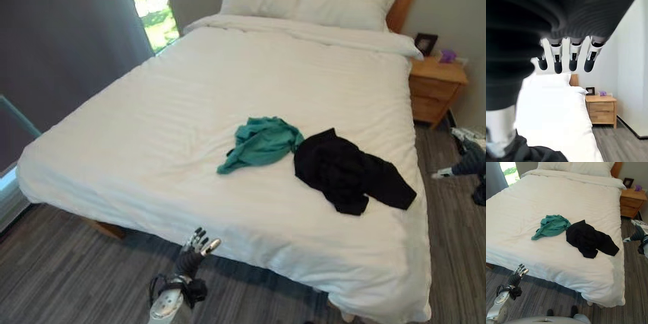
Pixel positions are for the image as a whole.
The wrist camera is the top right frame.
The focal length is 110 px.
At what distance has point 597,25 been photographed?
78mm

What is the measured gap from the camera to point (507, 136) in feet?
0.340

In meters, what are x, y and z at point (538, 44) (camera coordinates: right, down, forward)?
(-0.018, -0.023, 0.067)

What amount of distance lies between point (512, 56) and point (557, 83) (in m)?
1.083

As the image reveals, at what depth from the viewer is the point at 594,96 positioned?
5.676 feet

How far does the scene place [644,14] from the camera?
1.222 metres

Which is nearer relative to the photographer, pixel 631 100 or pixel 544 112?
pixel 544 112

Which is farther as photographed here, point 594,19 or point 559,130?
point 559,130

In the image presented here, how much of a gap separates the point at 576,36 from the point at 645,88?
4.846 ft

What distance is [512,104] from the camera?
3.65 inches

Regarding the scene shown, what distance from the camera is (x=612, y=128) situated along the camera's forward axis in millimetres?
1446

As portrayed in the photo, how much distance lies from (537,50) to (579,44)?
0.315 feet

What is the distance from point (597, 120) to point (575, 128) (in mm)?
1186

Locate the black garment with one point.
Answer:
(530,154)

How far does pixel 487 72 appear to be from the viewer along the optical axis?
6.5cm

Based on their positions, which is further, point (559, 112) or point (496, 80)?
point (559, 112)

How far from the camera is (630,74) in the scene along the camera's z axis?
147.6cm

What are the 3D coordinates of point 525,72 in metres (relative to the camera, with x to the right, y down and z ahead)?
(-0.029, -0.006, 0.073)
